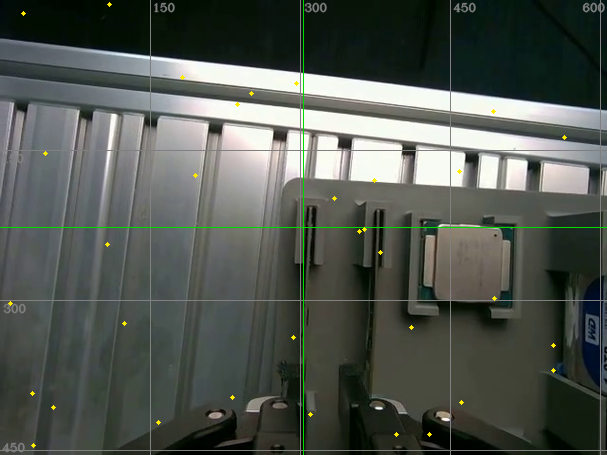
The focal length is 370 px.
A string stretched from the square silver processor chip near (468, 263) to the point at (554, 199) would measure 75 mm.
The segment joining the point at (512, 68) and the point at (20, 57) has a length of 1272 mm.
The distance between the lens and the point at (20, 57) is 224 mm.
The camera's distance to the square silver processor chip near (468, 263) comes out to 206 mm.
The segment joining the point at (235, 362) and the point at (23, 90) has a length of 208 mm.
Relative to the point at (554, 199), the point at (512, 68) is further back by 899 mm.
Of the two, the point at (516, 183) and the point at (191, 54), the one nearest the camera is the point at (516, 183).
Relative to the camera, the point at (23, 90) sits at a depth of 224 mm.
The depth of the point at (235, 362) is 220 mm.
